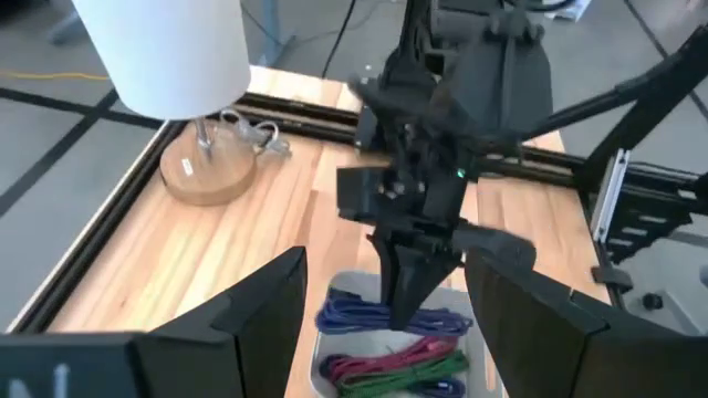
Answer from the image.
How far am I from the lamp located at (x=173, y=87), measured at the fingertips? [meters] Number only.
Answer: 0.366
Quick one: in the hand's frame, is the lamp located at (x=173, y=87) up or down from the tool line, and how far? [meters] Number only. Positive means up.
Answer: 0.041
